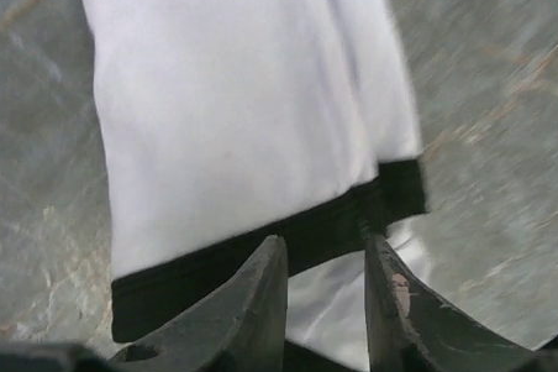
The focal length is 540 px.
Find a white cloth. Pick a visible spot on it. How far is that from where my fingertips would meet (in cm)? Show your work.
Where the fingertips would meet: pixel (324, 249), depth ~ 14.9 cm
White cloth: pixel (256, 97), depth ~ 18.3 cm
Ahead = object depth - fingertip depth = 18.3 - 14.9 = 3.4 cm
Right of the fingertips ~ -2.4 cm
Down from the fingertips ~ -4.8 cm
Distance = sqrt(ahead**2 + right**2 + down**2) = sqrt(3.4**2 + (-2.4)**2 + (-4.8)**2) = 6.4 cm
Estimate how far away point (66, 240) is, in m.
0.176
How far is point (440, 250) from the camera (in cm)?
20.6
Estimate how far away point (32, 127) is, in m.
0.174
